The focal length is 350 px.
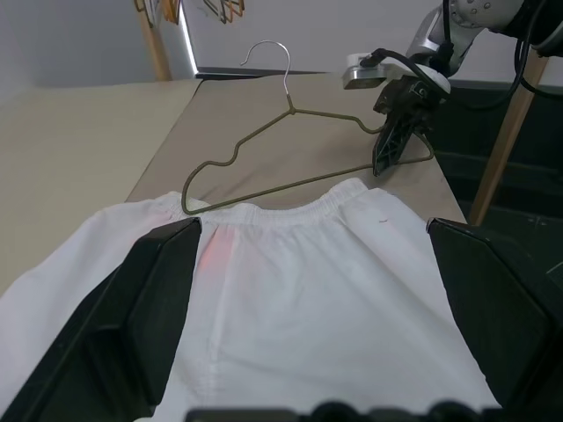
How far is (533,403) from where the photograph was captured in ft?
0.21

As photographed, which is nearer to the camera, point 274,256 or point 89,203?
point 274,256

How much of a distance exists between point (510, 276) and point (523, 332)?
11 millimetres

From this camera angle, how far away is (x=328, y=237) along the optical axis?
0.33 meters

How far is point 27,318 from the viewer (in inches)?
11.39

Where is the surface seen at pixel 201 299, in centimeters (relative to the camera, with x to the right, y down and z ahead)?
(-6.5, 7.4, 28.9)

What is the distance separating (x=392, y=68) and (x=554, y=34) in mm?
145

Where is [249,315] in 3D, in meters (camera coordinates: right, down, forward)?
(-0.024, 0.083, 0.276)

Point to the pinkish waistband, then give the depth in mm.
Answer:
[230,212], 367 mm

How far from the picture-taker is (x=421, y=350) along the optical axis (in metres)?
0.24

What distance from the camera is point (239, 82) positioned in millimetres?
710

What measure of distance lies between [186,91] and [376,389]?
25.08 inches

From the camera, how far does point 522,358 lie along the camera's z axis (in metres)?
0.07

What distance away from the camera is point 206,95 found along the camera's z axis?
0.67 meters

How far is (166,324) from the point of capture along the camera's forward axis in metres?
0.07

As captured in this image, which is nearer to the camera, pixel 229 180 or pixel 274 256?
pixel 274 256

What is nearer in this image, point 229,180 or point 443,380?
point 443,380

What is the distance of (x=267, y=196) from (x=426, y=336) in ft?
0.74
